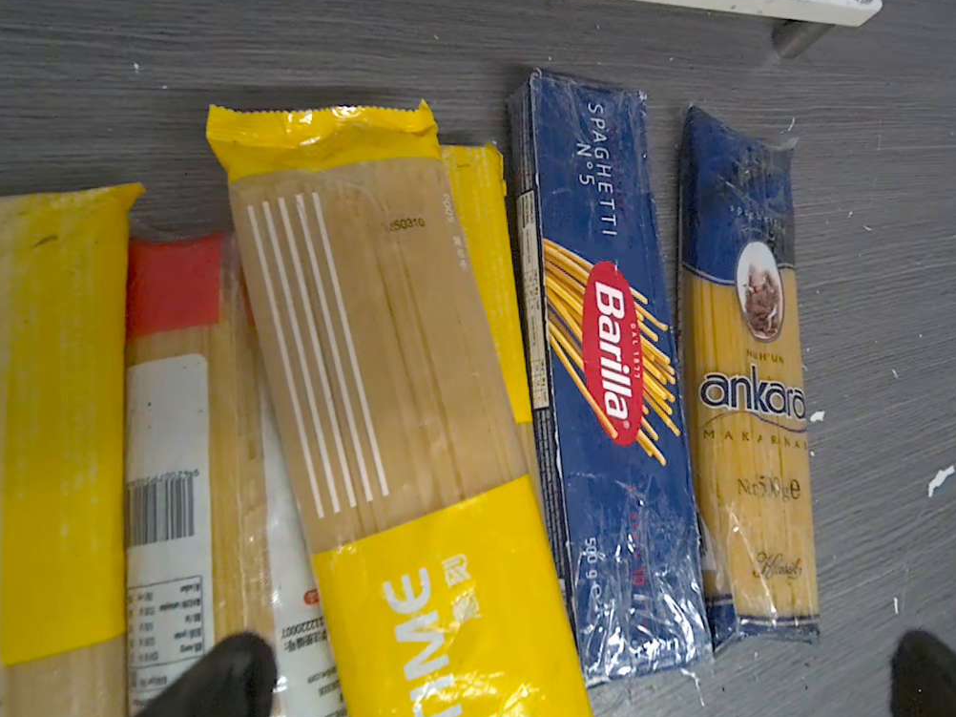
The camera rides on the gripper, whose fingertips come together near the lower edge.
Tell me the sideways offset of the narrow spaghetti box located at (590,251) relative to the end effector. Report lengths in centimetres.
1.5 cm right
Compute the distance along the gripper's forward axis from the finger tips to the narrow spaghetti box located at (590,251). Report lengths in centimetres.
approx. 22.7 cm
